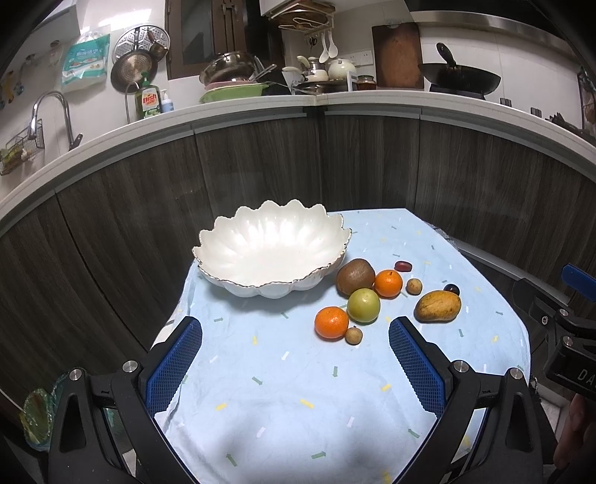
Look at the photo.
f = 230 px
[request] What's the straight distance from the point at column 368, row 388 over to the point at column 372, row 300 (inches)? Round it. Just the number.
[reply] 5
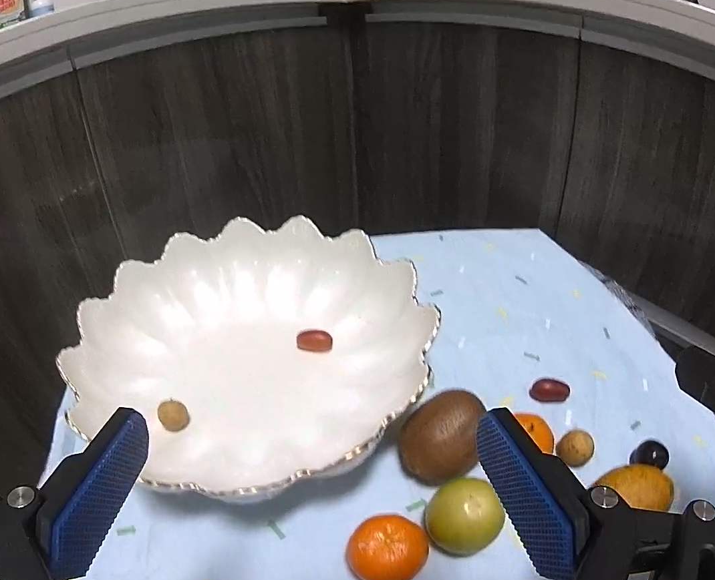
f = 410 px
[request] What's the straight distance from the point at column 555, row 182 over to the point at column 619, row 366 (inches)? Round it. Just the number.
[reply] 11
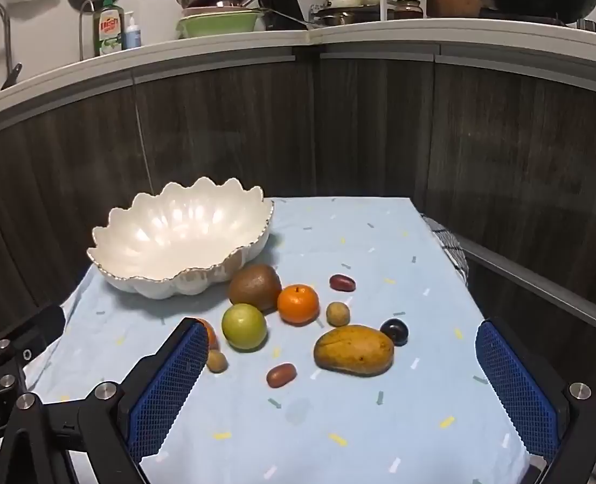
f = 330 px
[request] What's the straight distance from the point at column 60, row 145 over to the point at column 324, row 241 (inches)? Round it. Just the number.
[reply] 23
